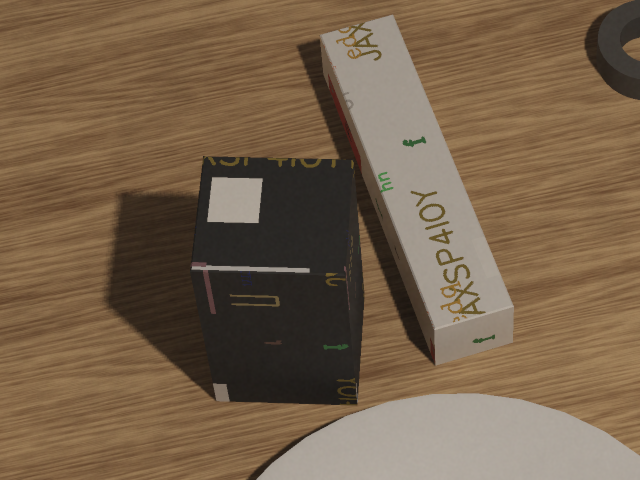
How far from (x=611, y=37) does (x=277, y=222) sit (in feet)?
0.908

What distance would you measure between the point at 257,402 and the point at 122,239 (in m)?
0.126

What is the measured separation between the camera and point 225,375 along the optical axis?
112.7 cm

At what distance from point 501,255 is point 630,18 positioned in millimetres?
161

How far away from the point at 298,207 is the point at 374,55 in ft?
0.603

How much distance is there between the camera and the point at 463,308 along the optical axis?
1.129 metres

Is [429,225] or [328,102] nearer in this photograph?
[429,225]

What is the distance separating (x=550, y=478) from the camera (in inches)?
43.52

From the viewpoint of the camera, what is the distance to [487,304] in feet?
3.705

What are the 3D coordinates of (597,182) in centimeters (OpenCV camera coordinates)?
(14.9, -3.1, 121.0)

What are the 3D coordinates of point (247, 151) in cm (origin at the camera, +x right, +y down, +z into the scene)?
(-4.0, -4.9, 123.4)

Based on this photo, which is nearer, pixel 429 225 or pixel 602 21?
pixel 429 225

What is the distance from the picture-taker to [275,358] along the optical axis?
1109 millimetres

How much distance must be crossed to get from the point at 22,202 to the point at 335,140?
0.174m

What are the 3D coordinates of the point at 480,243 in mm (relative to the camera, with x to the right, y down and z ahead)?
(82, 2, 1149)

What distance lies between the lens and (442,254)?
3.762ft

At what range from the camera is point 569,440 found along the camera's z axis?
1.109 m

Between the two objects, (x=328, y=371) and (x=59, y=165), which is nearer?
(x=328, y=371)

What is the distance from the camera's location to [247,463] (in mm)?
1132

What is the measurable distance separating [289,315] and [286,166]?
7.1 cm

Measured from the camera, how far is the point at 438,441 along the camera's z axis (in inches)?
43.97
